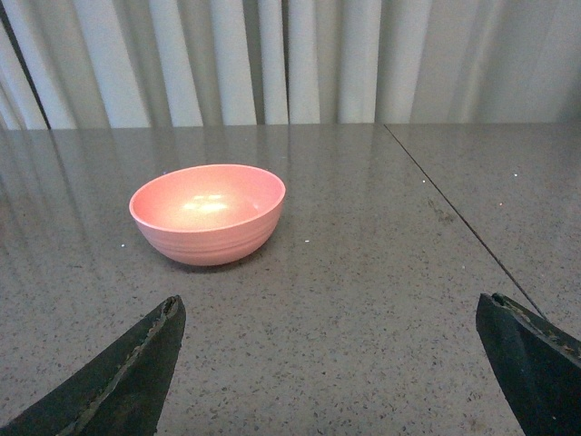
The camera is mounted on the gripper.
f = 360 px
Question: How far apart are the jaw tips and the bowl? Tell me briefly.
Answer: Distance is 30.4 centimeters.

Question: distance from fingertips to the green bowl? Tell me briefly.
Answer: I don't see any green bowl in this image.

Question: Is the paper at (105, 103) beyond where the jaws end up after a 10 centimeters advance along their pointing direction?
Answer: I can't see the paper here.

